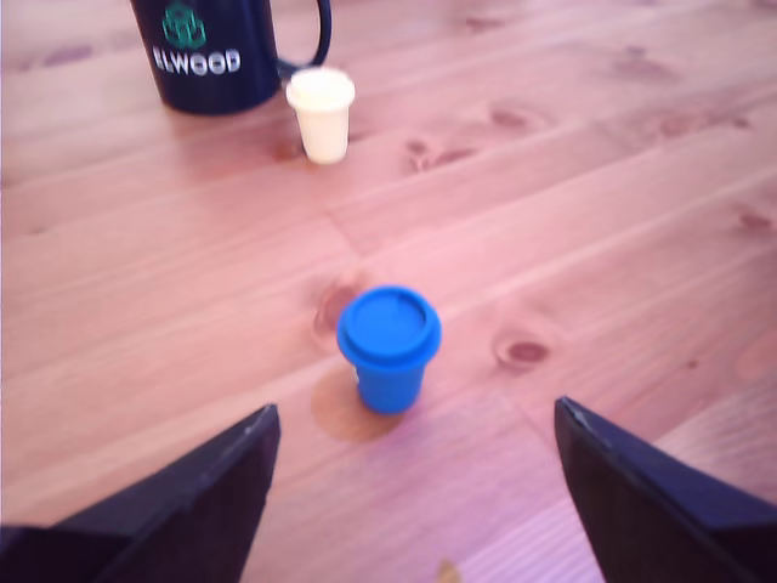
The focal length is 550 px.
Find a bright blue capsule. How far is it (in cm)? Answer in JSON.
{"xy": [390, 346], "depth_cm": 18.1}
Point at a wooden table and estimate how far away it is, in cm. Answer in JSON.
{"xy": [584, 205], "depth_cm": 29.7}
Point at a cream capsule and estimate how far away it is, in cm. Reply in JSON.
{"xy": [323, 113], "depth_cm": 29.4}
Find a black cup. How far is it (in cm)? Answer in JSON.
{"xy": [219, 50], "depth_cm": 32.4}
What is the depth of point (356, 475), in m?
0.195
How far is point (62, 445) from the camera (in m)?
0.202
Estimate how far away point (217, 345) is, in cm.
23.3
